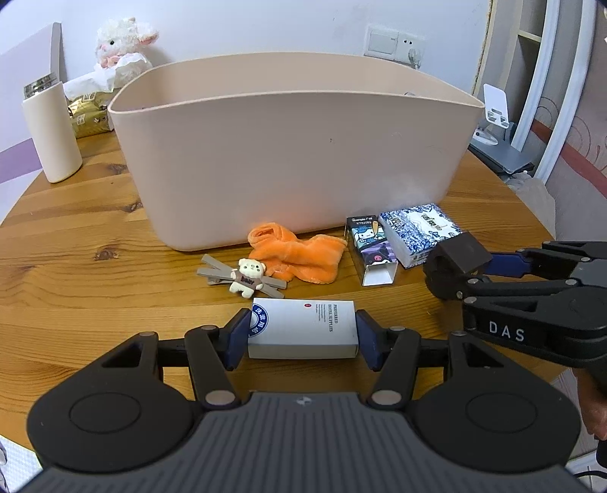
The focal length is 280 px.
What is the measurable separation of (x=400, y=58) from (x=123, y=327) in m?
0.803

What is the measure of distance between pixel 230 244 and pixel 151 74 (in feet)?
0.660

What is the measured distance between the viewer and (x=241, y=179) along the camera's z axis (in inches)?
6.36

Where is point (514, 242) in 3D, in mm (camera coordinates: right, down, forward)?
(227, -3, 241)

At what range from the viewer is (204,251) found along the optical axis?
208 mm

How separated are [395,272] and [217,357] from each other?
0.469ft

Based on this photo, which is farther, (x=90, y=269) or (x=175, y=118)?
(x=90, y=269)

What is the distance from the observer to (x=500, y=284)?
0.406ft

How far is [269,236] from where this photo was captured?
18.6cm

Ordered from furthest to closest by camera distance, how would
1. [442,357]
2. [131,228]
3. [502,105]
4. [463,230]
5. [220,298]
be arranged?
[502,105] → [463,230] → [131,228] → [220,298] → [442,357]

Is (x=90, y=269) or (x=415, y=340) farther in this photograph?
(x=90, y=269)

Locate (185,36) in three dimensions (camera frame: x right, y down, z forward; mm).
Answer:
(-272, -485, 479)

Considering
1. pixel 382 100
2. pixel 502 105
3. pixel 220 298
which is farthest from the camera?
pixel 502 105

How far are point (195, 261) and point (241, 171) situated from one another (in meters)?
0.083

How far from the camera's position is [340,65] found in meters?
0.304

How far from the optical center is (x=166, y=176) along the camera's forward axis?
0.144 metres

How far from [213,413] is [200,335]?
4.7 cm

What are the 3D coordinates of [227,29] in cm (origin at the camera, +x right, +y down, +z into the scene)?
(-17.5, -49.8, 49.1)

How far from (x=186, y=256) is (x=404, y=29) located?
2.468 ft

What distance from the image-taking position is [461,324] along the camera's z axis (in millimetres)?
174

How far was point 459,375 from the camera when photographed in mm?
63

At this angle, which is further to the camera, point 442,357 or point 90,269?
point 90,269

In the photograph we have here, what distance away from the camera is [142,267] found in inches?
7.57
